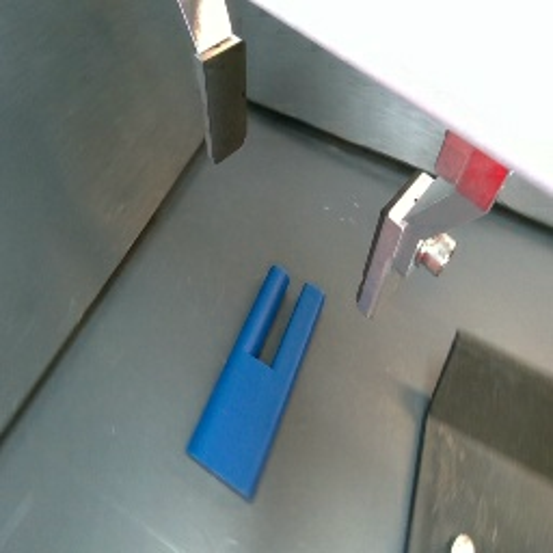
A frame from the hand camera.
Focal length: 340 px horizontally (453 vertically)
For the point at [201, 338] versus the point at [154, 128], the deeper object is the point at [154, 128].
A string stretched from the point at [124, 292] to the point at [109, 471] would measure 0.085m.
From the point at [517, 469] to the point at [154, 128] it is 0.279m.
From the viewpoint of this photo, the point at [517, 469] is 0.179m away.
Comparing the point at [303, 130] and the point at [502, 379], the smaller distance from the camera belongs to the point at [502, 379].
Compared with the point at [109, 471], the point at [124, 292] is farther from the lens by 0.047m.
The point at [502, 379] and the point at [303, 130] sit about 0.208m from each other.
